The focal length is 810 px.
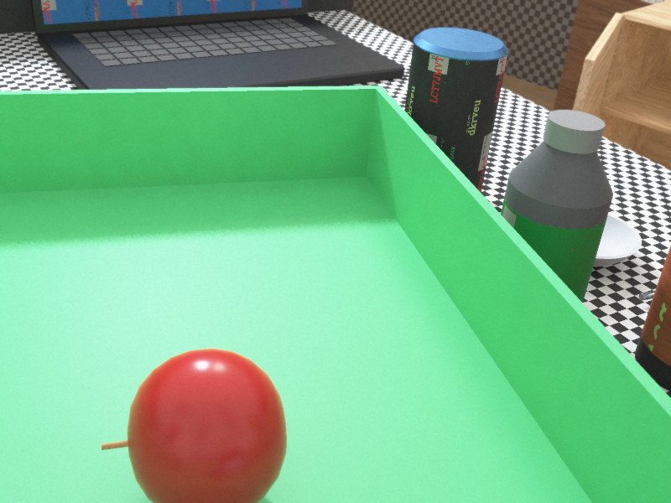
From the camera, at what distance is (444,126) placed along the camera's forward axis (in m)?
0.564

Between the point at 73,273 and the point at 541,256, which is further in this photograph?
the point at 73,273

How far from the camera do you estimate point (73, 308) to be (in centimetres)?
45.7

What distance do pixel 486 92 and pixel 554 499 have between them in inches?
11.50

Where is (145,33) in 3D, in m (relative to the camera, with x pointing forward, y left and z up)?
(0.890, 0.208, 0.238)

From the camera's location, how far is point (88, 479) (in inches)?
13.83

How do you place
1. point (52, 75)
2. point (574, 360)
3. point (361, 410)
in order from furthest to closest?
point (52, 75) → point (361, 410) → point (574, 360)

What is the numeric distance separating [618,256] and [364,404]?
0.223m

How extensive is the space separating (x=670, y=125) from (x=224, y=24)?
92.4 cm

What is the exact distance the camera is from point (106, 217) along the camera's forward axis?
55.0cm

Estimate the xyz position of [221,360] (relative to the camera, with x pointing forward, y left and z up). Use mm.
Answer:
(320, 45, -43)

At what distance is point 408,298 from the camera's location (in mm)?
495

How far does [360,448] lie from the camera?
381 millimetres

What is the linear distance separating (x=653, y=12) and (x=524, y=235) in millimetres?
1221

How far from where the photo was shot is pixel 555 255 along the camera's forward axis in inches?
17.45

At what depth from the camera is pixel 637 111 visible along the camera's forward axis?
154.0 centimetres

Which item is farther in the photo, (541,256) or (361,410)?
(541,256)

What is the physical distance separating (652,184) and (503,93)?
22.3 cm

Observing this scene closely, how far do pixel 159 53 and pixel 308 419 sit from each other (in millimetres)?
548

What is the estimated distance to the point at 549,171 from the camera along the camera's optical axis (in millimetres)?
433

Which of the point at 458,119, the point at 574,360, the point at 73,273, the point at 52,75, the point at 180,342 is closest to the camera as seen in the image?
the point at 574,360

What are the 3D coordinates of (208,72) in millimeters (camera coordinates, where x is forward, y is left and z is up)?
(796, 124, 175)

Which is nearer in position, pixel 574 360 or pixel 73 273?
pixel 574 360
